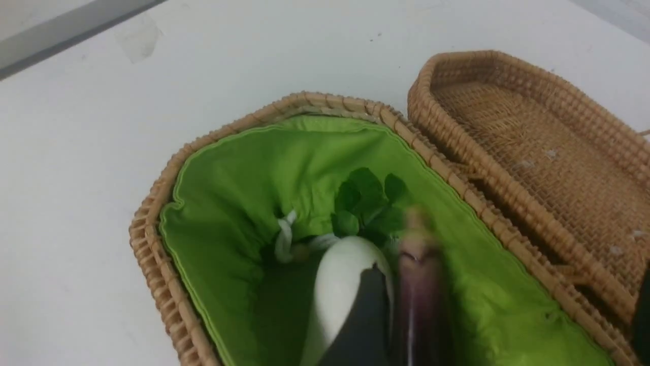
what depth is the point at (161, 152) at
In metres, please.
Close to 0.443m.
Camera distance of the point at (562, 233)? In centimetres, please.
Its depth is about 23.7cm.
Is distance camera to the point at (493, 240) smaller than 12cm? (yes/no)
No
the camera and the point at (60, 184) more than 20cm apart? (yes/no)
Yes
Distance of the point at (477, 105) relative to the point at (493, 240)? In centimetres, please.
About 15.1cm.
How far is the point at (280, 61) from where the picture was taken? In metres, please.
Roughly 0.495m.
